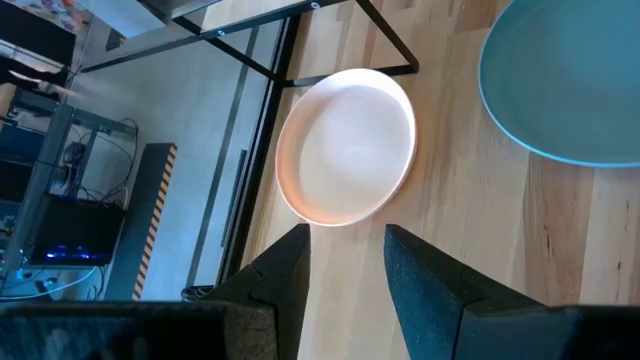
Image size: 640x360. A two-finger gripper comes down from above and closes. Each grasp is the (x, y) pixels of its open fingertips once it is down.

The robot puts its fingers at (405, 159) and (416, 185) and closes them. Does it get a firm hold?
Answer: No

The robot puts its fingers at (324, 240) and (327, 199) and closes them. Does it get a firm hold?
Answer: Yes

